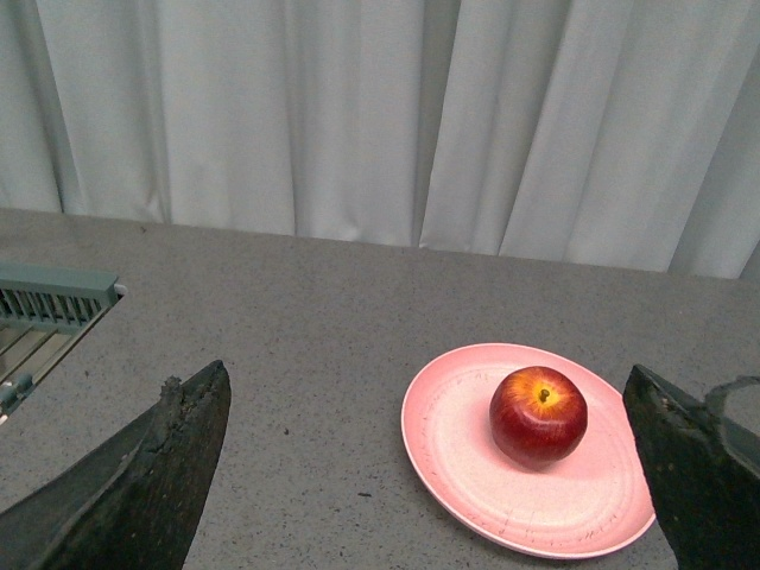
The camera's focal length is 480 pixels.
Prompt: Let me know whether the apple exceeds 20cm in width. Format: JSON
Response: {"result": false}

